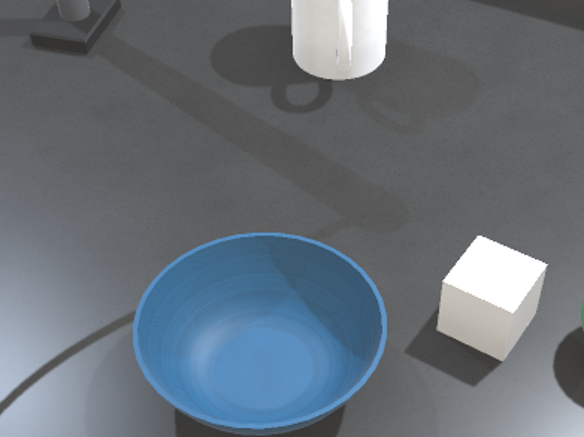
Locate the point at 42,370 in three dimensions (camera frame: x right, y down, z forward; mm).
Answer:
(-159, 97, 648)

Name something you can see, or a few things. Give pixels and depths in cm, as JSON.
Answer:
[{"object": "bowl", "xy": [260, 333], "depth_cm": 66.1}, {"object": "cube", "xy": [490, 297], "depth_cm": 62.1}]

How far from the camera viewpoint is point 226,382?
633 mm

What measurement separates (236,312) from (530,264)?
18.9 centimetres

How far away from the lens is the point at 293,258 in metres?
0.66

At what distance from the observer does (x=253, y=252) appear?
0.67 m

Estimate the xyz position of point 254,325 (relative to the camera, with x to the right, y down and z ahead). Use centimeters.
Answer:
(-2.4, 7.0, 66.5)

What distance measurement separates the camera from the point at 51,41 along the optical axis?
892 millimetres

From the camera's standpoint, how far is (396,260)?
71.0cm

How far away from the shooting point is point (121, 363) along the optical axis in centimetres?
65.1

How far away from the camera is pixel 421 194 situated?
75.7 centimetres

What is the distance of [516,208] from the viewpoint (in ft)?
2.44
